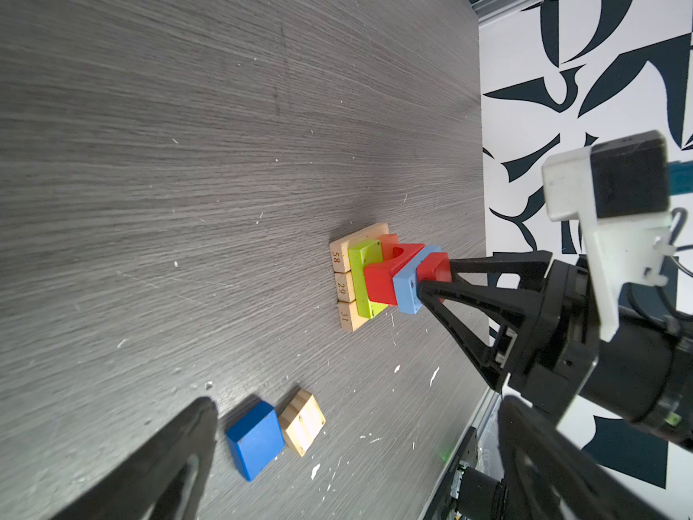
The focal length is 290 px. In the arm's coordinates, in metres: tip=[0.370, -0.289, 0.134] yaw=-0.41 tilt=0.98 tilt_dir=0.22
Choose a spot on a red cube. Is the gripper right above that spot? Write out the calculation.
Red cube: at (433, 265)
Where the gripper would land: (195, 349)
Offset right in the image: about 0.130 m
Offset up in the image: about 0.044 m
Image right, in the arm's axes = (cos(yaw), sin(yaw)) = (cos(-0.41), sin(-0.41)) = (0.917, -0.399)
Image up, in the arm's axes = (-sin(yaw), cos(yaw)) = (0.399, 0.917)
Move = offset right * image right + offset up * image up = 0.130 * (0.917, -0.399) + 0.044 * (0.399, 0.917) = (0.137, -0.012) m
Target = tip + move = (0.370, -0.289) + (0.137, -0.012) = (0.507, -0.301) m
Distance to move = sqrt(0.137^2 + (-0.012)^2) = 0.138 m
Lined up (within 0.02 m)? 0.138 >= 0.02, so no
